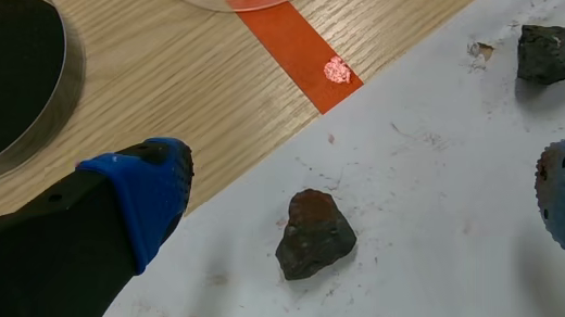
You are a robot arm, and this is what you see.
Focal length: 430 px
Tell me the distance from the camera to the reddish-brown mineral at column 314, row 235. around 12.7 cm
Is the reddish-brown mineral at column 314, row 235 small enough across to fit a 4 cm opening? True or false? true
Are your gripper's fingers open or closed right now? They are open, with a wide gap between them.
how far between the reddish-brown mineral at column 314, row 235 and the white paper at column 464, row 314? around 5.5 cm
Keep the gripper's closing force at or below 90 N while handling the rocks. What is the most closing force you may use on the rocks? You may use at most 90 N of closing force.
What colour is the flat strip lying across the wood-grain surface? Orange-red
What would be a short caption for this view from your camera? Gripper above a rock on a white surface
